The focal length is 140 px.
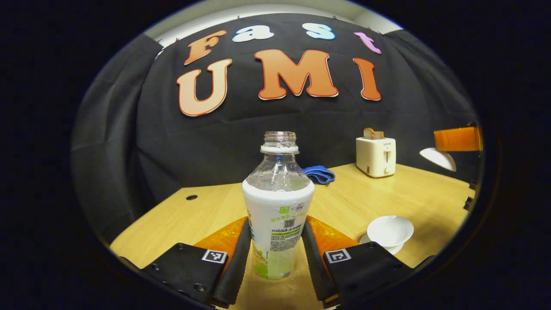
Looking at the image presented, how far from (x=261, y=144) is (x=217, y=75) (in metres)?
0.423

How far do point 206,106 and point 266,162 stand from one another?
1.794 ft

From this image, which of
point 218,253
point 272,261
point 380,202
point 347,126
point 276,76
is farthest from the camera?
point 347,126

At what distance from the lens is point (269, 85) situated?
1.615 ft

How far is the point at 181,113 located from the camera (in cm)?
49.4

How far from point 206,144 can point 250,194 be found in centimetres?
53.4

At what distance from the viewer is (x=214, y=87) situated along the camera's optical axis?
48.5 cm

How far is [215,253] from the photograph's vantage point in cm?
6.3

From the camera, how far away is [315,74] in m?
0.494

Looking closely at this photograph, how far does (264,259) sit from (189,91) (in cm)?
72.4

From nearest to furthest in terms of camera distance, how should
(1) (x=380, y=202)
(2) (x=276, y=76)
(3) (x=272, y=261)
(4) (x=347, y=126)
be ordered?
(3) (x=272, y=261) < (1) (x=380, y=202) < (2) (x=276, y=76) < (4) (x=347, y=126)

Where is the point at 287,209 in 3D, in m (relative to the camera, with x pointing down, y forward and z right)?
(0.039, 0.085, 0.008)

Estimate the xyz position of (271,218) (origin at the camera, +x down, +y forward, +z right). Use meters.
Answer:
(0.049, 0.088, -0.003)

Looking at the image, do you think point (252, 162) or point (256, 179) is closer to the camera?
point (256, 179)

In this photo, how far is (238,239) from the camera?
0.299 ft

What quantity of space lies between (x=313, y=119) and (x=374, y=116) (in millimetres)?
386

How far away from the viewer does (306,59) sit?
1.547ft

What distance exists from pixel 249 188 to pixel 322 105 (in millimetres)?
578

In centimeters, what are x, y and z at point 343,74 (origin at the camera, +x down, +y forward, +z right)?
(-46.6, 50.0, 33.5)

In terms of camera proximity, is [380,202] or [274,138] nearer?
[274,138]

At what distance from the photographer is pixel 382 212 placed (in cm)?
21.7

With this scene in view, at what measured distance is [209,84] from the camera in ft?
1.590

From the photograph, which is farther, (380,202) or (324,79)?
(324,79)
